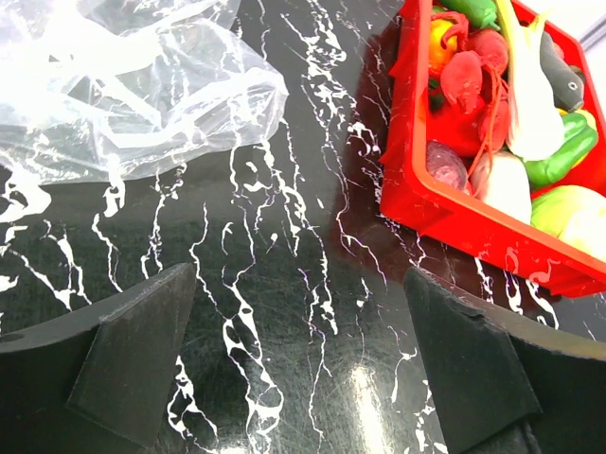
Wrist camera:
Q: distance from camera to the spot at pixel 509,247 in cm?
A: 34.3 cm
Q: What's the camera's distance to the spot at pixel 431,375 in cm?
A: 12.2 cm
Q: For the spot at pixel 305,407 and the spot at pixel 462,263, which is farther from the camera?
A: the spot at pixel 462,263
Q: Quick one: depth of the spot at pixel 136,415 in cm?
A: 10.0 cm
